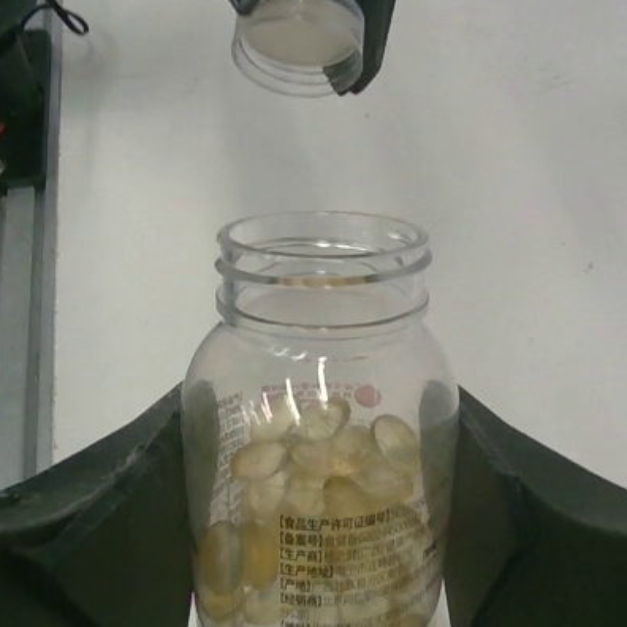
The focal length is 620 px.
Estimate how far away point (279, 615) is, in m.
0.100
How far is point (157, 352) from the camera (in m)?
0.428
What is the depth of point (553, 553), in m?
0.067
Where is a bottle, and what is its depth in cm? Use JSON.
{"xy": [322, 391], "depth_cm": 9.2}
